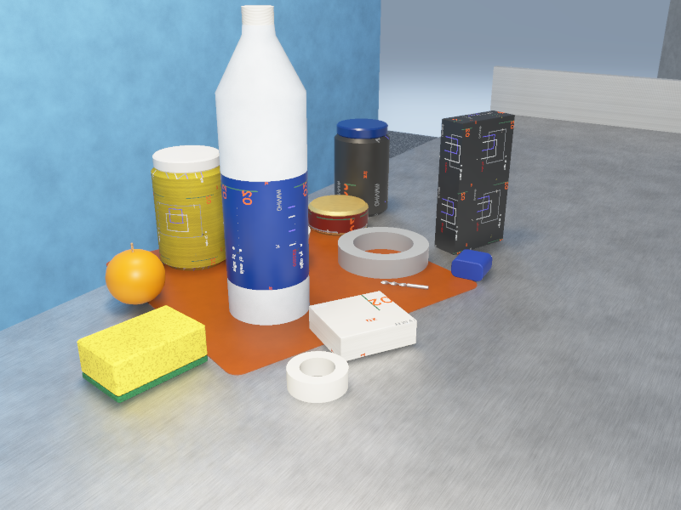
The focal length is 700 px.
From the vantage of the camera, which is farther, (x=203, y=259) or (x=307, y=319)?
(x=203, y=259)

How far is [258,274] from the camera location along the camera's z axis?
0.706 meters

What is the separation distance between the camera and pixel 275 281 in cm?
71.0

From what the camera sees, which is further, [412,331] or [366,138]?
[366,138]

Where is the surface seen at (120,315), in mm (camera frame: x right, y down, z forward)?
(-236, 65, 749)

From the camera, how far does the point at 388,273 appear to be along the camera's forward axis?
0.834 meters

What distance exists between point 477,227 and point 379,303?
0.259 meters

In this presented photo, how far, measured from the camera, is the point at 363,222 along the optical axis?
0.976 meters

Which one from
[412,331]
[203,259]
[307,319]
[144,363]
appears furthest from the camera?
[203,259]

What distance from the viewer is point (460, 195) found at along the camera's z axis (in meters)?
0.878

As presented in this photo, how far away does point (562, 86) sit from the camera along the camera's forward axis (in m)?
1.682

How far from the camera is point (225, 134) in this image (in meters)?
0.666

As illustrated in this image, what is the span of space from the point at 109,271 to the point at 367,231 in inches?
13.08

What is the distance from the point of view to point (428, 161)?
1.346 metres

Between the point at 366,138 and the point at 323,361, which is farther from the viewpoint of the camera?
the point at 366,138

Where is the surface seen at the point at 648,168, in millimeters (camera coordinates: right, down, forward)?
(571, -160, 1299)

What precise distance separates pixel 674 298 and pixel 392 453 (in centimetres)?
43.3

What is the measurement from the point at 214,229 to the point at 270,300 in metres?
0.170

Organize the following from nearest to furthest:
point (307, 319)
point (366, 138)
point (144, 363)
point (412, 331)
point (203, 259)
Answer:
1. point (144, 363)
2. point (412, 331)
3. point (307, 319)
4. point (203, 259)
5. point (366, 138)

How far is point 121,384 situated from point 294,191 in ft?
0.793

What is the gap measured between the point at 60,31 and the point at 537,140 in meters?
0.960

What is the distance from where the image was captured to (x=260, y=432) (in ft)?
1.846

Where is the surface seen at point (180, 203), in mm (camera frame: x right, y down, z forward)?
(-188, -60, 818)
